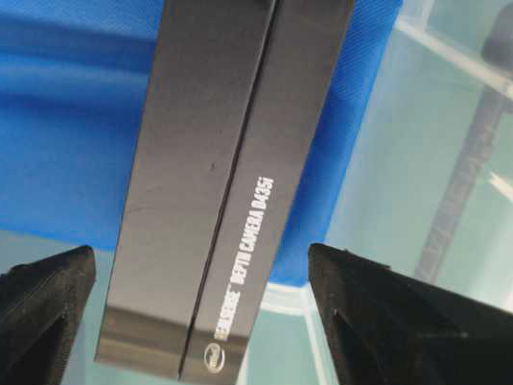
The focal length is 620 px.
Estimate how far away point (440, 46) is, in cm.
22.2
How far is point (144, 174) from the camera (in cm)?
19.6
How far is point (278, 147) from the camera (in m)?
0.19
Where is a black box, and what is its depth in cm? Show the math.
Pixel: (243, 69)
Opposite edges: (136, 158), (293, 196)
Apparent size = √((293 − 136)² + (196 − 158)²) = 162 px
Real size ≈ 5.1 cm
Depth = focal length × real size / apparent size = 620 × 5.1 / 162 = 19.5 cm
